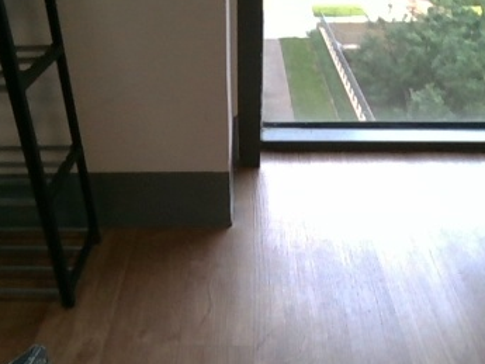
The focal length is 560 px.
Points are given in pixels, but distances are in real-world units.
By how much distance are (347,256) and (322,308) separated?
0.16 meters

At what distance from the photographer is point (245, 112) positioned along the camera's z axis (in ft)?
4.20

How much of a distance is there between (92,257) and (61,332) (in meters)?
0.20

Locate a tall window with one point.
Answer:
[420, 9]

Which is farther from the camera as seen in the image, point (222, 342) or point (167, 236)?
point (167, 236)

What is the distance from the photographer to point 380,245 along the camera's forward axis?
104.1cm

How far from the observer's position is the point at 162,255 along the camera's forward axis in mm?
1012

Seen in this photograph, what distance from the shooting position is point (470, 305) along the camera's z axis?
0.88 meters

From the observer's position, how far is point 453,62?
4.576 ft

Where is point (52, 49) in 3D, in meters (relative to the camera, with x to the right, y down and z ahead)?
(-0.284, -0.196, 0.856)

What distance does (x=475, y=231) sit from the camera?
3.580 feet

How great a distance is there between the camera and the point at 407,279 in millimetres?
945

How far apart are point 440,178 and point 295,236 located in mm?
435

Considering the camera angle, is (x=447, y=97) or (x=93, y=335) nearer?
(x=93, y=335)

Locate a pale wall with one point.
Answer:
(146,38)

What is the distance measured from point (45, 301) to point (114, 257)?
0.15m

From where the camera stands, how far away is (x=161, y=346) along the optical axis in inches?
31.49

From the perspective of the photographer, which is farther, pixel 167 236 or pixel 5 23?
pixel 167 236

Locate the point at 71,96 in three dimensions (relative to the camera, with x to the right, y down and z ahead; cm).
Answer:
(-29.1, -14.3, 96.5)
